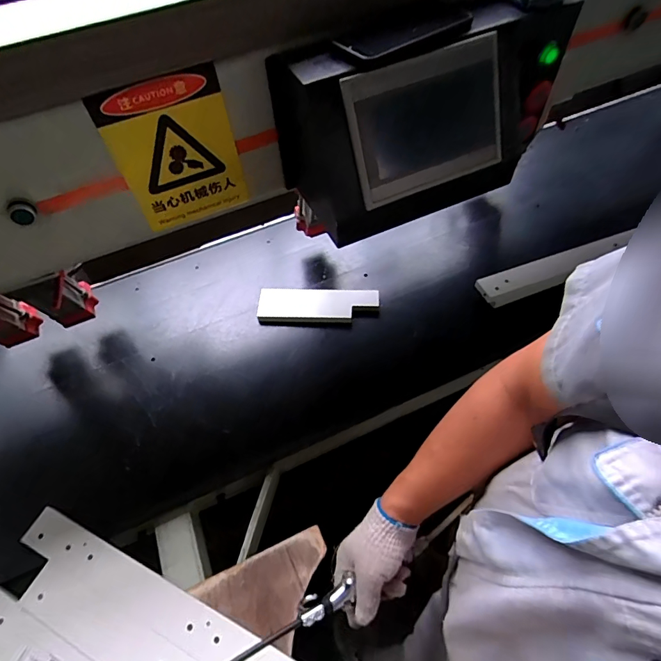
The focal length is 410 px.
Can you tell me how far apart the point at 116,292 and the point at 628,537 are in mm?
925

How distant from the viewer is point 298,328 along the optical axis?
32.04 inches

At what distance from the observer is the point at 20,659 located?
0.528 meters

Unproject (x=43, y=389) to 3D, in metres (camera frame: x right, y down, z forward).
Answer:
(-0.570, 0.115, 0.802)

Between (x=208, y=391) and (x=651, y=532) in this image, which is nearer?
(x=651, y=532)

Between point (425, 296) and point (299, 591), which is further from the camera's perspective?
point (425, 296)

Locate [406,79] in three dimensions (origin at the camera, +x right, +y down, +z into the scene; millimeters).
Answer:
(84, -282, 459)

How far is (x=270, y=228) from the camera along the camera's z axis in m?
0.927

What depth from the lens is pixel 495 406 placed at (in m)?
0.452

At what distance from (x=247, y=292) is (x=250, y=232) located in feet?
0.500

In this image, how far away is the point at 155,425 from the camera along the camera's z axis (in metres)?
0.715

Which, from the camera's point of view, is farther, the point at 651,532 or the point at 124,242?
the point at 124,242

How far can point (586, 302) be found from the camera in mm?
369

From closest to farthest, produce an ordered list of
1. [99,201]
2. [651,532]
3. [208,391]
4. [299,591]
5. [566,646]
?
[651,532] < [566,646] < [99,201] < [299,591] < [208,391]

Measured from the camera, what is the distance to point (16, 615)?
55.4 centimetres

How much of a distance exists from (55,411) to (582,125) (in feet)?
4.412

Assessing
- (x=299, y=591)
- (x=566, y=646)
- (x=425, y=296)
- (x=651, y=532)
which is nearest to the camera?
(x=651, y=532)

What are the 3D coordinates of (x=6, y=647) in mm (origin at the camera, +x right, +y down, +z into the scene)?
(-423, 412, 535)

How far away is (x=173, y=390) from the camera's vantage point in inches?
29.39

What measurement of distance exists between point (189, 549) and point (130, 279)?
559mm

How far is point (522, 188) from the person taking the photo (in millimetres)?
941

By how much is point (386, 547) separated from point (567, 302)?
0.341 metres

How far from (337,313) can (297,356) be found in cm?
11.6
